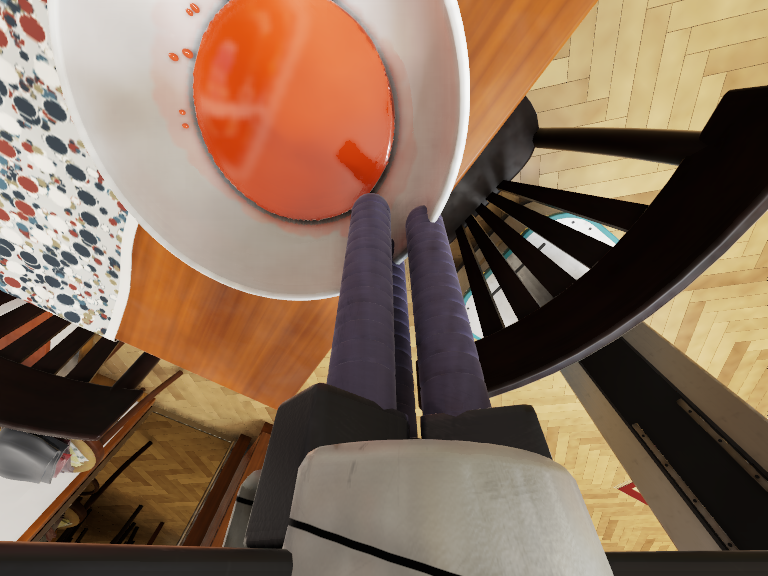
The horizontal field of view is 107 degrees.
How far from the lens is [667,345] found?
64.7cm

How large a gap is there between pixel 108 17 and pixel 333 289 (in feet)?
0.432

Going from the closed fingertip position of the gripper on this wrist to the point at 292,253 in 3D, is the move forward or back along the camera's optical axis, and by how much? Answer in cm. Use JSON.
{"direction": "forward", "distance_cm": 2.3}

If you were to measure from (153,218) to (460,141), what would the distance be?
13.7 cm

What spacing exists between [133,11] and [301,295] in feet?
0.417

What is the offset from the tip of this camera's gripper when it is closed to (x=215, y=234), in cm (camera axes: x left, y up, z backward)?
(9.3, -0.4, -1.2)

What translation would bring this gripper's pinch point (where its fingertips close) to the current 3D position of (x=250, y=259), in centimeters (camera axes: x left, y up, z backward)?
(7.6, -1.7, -1.5)

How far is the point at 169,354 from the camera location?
394 millimetres

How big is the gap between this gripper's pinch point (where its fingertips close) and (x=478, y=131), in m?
0.169

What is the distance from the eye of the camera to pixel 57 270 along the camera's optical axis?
1.099ft

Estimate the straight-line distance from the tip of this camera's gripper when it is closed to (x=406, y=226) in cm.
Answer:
1.4

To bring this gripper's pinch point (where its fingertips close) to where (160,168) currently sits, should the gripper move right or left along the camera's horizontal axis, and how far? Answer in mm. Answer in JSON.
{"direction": "left", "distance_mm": 112}

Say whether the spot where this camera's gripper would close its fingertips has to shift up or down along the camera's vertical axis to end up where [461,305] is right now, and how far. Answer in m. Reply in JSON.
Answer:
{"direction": "down", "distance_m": 0.037}

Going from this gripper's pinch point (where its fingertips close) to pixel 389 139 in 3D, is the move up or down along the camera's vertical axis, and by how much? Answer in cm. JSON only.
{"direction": "up", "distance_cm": 4.3}

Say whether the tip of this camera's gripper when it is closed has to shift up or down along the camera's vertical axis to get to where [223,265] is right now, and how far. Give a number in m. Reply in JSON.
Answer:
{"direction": "down", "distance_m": 0.021}

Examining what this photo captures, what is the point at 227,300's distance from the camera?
1.132 ft

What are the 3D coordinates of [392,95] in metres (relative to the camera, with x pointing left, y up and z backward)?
(-0.004, 0.092, -0.137)

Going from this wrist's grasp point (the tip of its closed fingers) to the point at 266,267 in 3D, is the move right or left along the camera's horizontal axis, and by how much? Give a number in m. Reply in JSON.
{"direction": "left", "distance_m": 0.067}

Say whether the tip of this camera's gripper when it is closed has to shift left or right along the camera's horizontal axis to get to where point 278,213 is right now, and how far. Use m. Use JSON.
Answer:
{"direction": "left", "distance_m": 0.066}

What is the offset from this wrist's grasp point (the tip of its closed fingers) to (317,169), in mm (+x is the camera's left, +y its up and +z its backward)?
(40, 31, -15)
